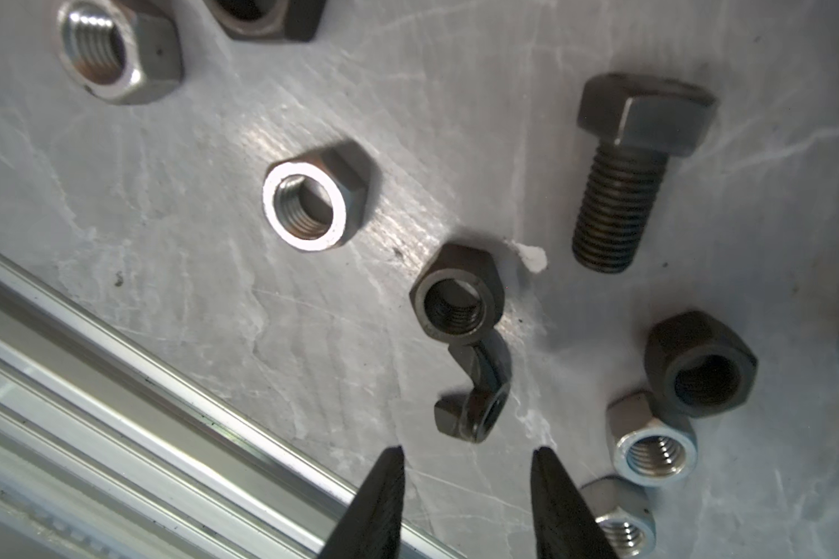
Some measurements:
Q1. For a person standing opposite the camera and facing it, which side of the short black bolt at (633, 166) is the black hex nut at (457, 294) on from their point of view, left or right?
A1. right

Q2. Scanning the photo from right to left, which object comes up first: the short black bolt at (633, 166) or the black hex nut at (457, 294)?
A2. the short black bolt

